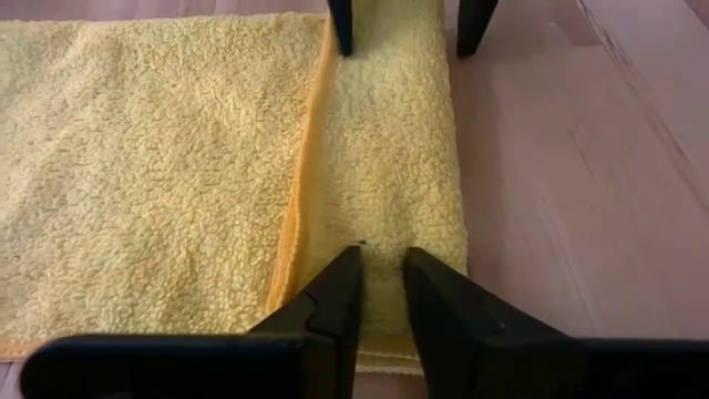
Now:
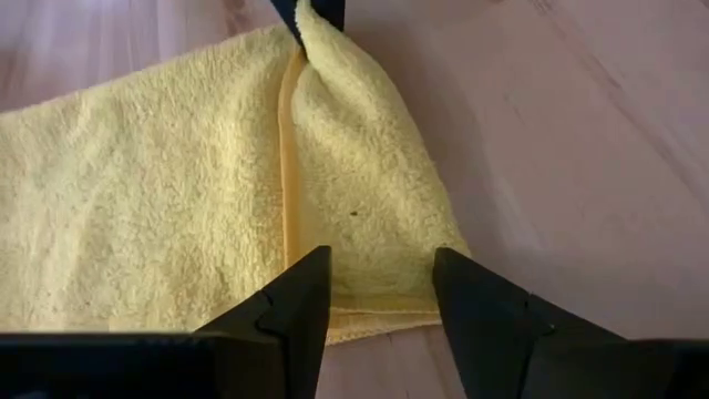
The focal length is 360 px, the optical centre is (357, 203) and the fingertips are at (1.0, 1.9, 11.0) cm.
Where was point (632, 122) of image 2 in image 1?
[691, 184]
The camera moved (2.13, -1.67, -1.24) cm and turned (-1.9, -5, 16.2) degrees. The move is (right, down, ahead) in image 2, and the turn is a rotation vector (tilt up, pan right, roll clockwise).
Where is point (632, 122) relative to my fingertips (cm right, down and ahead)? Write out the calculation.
Match in image 1: (691, 184)
Lens distortion: small
With the camera's turn undone = (691, 184) rotated by (1.9, 5, -16.2) degrees = (734, 64)
Disparity in x = 734 - 632 = 102 px
Pixels from centre = 734 - 357 = 377 px
Depth = (focal length * move right - pixels from centre * move ahead) / disparity = (360 * 2.13 - 377 * (-1.24)) / 102 = (766.8 - (-467.48)) / 102 = 1234.28 / 102 = 12.1 cm
Right of the camera ≈ 9.4 cm
Down from the camera ≈ -2.8 cm
From the fingertips = (right, down, depth) - fingertips = (9.4, -2.8, 12.1) - (1.0, 1.9, 11.0) = (8.4, -4.7, 1.1) cm
Is that point where the fingertips would close? no
